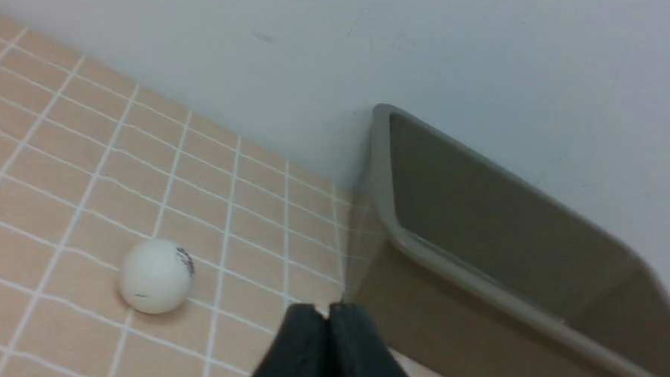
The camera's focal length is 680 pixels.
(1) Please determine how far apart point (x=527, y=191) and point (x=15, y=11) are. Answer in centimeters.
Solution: 45.2 centimeters
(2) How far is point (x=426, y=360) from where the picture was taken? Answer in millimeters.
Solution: 462 millimeters
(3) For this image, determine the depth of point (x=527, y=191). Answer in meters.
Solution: 0.605 meters
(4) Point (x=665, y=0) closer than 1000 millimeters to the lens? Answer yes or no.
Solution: yes
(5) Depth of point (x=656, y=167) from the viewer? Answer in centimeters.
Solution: 62.1 centimeters
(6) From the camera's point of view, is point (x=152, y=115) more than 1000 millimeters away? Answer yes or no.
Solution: no
